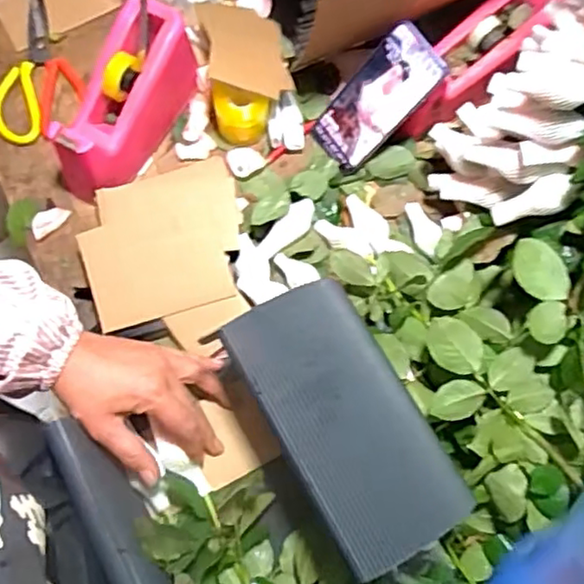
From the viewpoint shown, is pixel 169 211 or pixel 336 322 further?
pixel 169 211

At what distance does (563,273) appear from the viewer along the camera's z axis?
1.818 feet

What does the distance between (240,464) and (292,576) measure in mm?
108

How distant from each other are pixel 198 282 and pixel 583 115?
1.286 ft

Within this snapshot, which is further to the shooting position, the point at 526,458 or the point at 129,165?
the point at 129,165

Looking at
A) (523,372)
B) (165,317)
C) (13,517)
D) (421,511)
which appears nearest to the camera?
(13,517)

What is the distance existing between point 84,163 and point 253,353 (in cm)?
30.2

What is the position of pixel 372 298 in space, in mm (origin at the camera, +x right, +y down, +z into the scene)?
(83, 7, 663)

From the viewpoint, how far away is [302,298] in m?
0.509

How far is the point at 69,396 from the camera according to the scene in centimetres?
52.5

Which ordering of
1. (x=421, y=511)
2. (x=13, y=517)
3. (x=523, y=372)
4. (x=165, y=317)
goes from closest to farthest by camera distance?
(x=13, y=517)
(x=421, y=511)
(x=523, y=372)
(x=165, y=317)

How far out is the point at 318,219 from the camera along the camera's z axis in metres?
0.717

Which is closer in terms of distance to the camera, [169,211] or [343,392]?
[343,392]

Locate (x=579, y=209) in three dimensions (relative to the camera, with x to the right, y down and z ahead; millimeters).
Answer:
(250, -72, 561)

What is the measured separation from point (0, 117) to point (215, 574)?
56.9cm

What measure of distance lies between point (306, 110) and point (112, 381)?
39.6 cm

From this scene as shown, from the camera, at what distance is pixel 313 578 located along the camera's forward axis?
0.573 metres

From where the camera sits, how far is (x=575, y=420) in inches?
22.43

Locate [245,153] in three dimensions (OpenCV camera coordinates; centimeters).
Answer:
(-5.4, -16.0, 74.2)

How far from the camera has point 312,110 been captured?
748 millimetres

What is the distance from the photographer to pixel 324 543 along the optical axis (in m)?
0.576

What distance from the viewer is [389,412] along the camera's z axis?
1.590 feet

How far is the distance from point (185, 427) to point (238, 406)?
77mm
